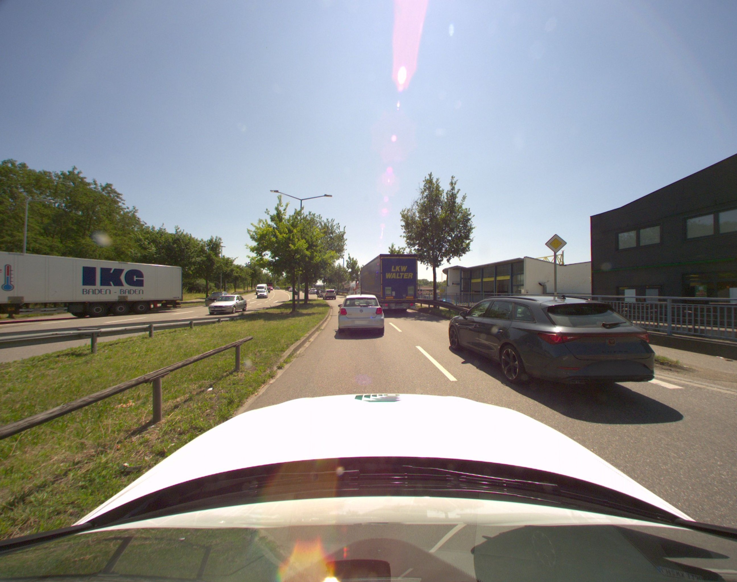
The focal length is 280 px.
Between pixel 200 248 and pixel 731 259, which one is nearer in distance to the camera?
pixel 731 259

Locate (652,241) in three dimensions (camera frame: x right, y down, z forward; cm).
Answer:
(1608, -269, 1588)

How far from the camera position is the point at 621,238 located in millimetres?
17610

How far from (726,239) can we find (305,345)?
19438 millimetres

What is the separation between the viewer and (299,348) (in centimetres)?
747

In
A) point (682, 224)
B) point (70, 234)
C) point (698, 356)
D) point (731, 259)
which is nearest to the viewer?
point (698, 356)

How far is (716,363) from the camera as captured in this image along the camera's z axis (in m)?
5.77

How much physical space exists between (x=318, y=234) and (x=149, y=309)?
51.7 ft

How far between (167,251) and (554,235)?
3096 centimetres

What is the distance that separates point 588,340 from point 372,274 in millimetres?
18925

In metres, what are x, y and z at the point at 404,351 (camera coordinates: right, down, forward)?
(0.78, 1.57, 7.08)

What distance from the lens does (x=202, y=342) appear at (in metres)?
8.06

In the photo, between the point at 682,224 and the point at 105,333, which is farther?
the point at 682,224

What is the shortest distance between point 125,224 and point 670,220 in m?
51.9

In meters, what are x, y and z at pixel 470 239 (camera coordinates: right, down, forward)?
(6.82, -3.45, 19.34)

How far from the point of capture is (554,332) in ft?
12.4

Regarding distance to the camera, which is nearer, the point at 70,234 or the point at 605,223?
the point at 605,223

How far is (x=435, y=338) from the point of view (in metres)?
8.82

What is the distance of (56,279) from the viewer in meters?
17.4

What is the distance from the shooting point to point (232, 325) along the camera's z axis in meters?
12.2

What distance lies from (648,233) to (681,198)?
7.20 ft

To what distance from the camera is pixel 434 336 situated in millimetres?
9490

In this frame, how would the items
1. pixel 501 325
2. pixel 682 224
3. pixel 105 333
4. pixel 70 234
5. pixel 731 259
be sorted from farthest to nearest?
pixel 70 234 > pixel 682 224 > pixel 731 259 > pixel 105 333 > pixel 501 325
